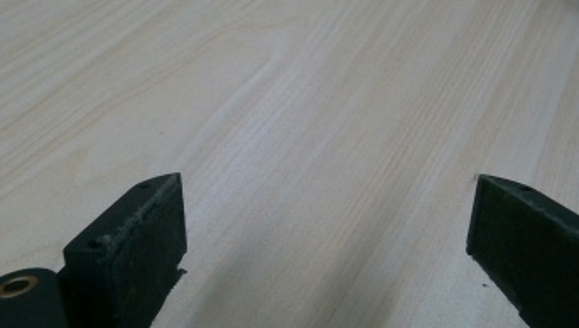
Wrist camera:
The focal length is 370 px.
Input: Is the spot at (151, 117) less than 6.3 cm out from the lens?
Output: no
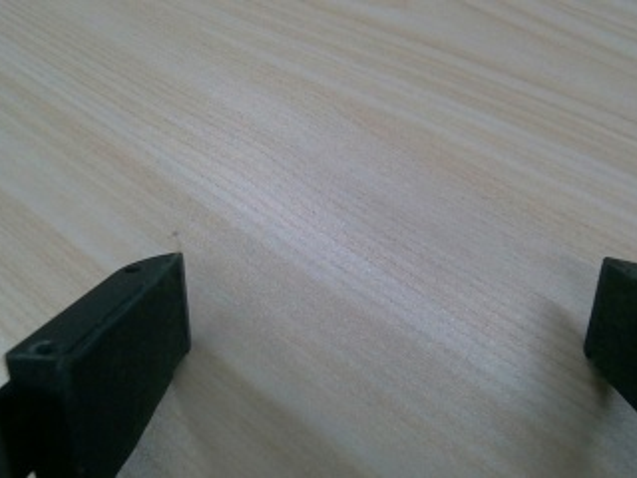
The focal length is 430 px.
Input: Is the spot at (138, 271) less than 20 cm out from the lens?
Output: yes
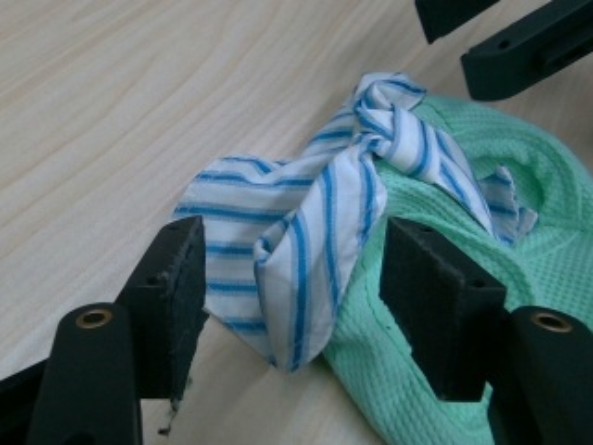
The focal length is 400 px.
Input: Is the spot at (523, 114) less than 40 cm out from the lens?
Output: yes
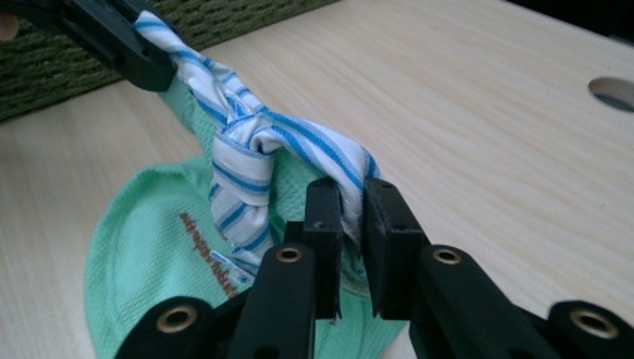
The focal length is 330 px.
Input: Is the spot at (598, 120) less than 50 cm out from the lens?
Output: yes
